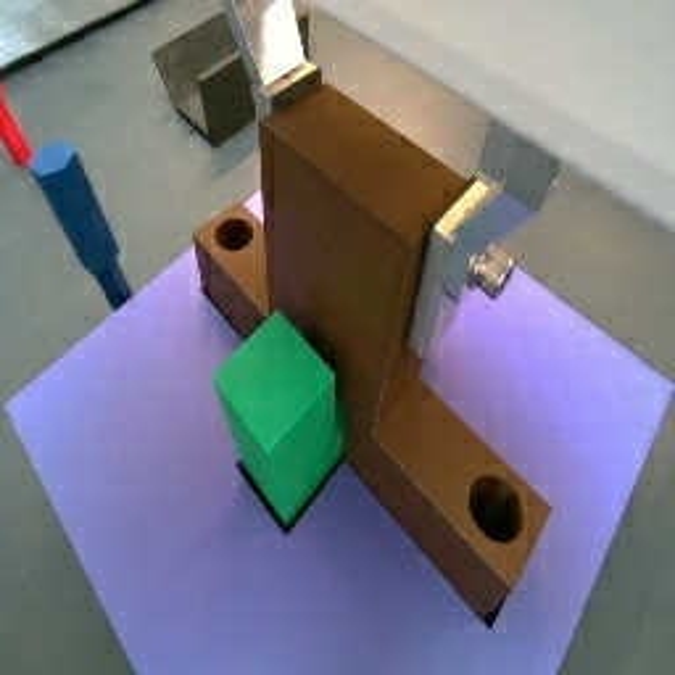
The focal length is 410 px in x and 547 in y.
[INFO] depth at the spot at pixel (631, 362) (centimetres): 20.4
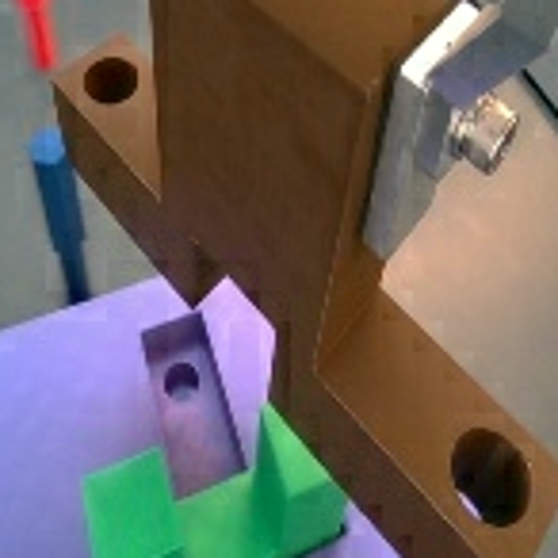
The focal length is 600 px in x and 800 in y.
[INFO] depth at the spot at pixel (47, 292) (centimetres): 38.3
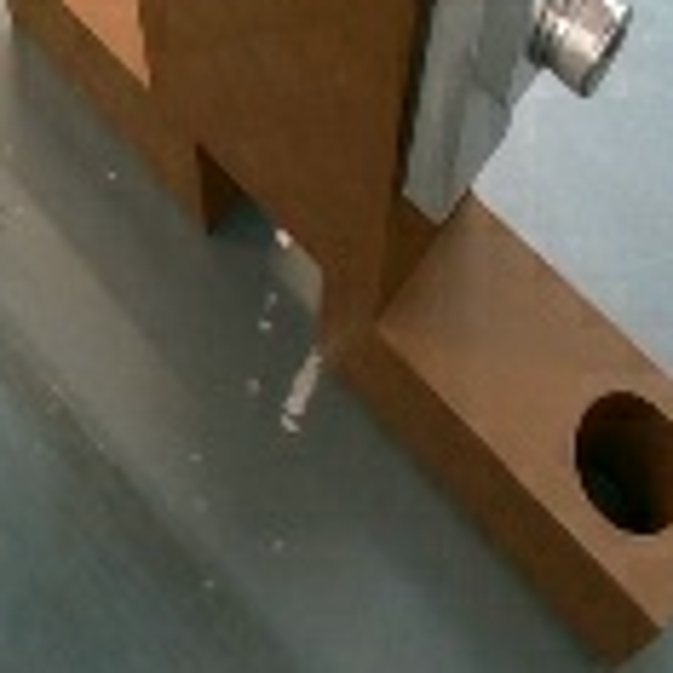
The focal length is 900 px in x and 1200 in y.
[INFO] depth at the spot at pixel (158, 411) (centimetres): 19.5
